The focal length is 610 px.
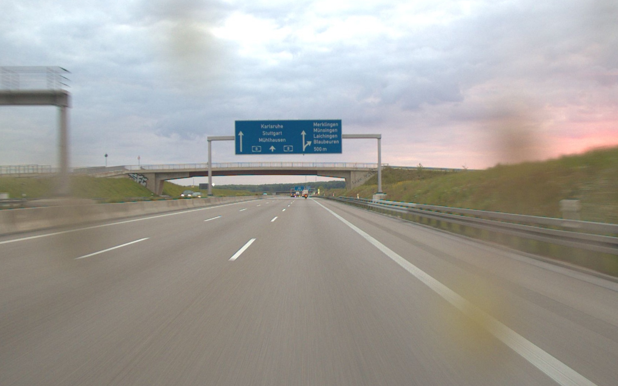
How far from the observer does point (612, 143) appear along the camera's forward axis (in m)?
27.5

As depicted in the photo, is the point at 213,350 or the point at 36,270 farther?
the point at 36,270

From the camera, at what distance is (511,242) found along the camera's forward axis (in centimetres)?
1767

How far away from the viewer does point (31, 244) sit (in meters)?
17.9

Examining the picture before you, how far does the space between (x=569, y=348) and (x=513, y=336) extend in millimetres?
629

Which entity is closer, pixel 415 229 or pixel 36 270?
pixel 36 270

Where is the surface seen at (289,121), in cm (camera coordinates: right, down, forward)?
(-234, -823, 7337)

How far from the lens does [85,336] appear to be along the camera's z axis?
662cm

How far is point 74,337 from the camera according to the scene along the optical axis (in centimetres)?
651

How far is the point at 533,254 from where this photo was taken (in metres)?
14.8

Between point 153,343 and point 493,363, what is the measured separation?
339 cm

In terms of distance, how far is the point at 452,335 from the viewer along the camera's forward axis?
658 centimetres

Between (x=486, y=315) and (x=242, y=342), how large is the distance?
3249 mm

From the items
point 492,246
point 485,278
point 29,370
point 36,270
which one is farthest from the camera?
point 492,246

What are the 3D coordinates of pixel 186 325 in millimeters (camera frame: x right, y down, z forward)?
(-1412, 1460, 7053)

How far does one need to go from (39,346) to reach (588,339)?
568 cm

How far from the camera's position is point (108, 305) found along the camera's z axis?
8213mm

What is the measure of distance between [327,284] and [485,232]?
497 inches

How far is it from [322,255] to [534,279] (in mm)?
5474

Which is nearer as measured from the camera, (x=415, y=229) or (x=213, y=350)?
(x=213, y=350)

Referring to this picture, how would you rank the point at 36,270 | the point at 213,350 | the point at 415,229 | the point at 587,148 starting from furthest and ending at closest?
the point at 587,148 > the point at 415,229 > the point at 36,270 > the point at 213,350

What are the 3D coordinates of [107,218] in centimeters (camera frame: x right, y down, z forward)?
(-1021, 123, 3101)

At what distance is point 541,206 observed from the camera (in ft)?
81.4
